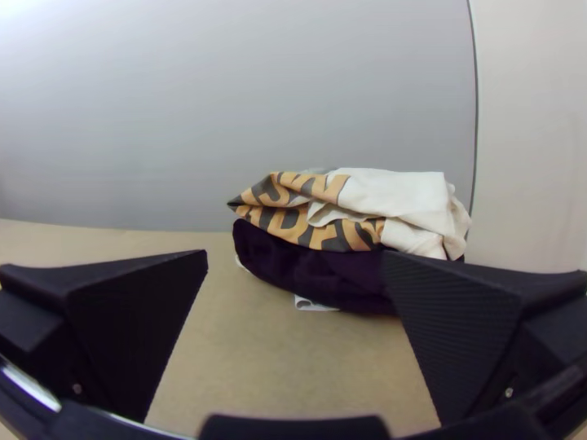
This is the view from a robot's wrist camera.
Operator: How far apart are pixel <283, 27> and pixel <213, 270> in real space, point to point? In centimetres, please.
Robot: 55.6
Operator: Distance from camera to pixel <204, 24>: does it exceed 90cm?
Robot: No
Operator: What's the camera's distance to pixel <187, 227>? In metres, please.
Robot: 0.696
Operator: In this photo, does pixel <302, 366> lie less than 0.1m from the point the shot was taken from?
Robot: No
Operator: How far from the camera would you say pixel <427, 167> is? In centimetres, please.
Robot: 67.8
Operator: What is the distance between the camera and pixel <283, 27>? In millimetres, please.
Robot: 547
